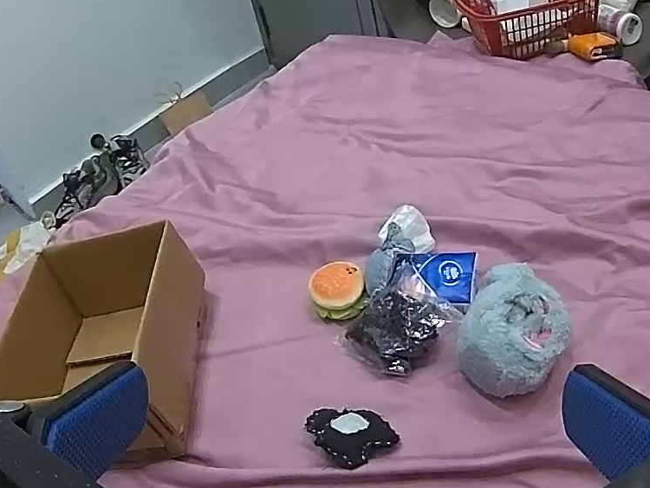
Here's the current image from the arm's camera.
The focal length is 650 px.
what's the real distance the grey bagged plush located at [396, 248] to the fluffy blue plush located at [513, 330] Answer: Approx. 133 mm.
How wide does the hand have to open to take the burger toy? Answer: Approx. 46 mm.
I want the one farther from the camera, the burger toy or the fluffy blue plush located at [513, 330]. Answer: The burger toy.
